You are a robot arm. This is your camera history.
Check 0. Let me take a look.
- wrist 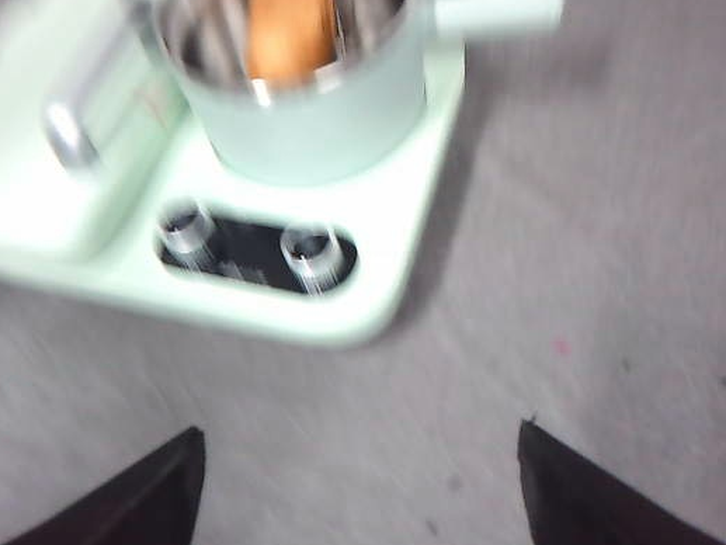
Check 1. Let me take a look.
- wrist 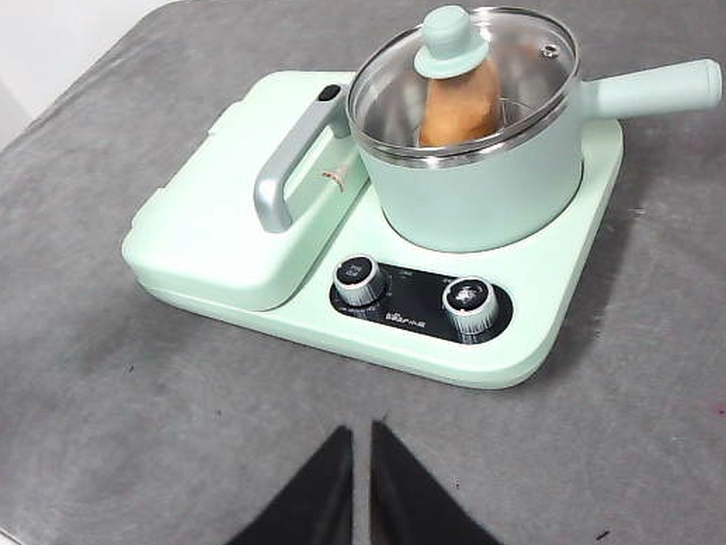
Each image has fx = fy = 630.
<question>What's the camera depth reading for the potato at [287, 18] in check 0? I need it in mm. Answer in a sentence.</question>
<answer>The potato at [287, 18] in check 0 sits 367 millimetres from the camera.</answer>
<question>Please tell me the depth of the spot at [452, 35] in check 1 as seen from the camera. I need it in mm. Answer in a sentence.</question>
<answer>The spot at [452, 35] in check 1 is at a depth of 396 millimetres.</answer>
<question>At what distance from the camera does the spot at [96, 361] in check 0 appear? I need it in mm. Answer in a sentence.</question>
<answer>The distance between the lens and the spot at [96, 361] in check 0 is 435 millimetres.</answer>
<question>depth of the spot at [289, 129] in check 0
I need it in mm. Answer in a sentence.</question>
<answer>The distance between the lens and the spot at [289, 129] in check 0 is 360 millimetres.</answer>
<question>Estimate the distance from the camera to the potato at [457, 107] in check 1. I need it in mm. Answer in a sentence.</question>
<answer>In camera coordinates, the potato at [457, 107] in check 1 has a depth of 428 millimetres.</answer>
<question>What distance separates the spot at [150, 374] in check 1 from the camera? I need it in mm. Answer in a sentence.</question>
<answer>The picture puts the spot at [150, 374] in check 1 at a depth of 541 millimetres.</answer>
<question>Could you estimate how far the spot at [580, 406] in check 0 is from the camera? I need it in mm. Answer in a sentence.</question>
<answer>The camera sees the spot at [580, 406] in check 0 at a depth of 367 millimetres.</answer>
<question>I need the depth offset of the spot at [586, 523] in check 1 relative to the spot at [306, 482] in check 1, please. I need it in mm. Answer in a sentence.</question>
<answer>How much farther the spot at [586, 523] in check 1 is than the spot at [306, 482] in check 1 from the camera: 267 millimetres.</answer>
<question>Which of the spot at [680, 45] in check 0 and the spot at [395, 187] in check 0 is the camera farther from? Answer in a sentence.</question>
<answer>Between the spot at [680, 45] in check 0 and the spot at [395, 187] in check 0, the one lying at greater depth is the spot at [680, 45] in check 0.</answer>
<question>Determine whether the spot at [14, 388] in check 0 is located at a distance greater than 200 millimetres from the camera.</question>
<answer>yes</answer>
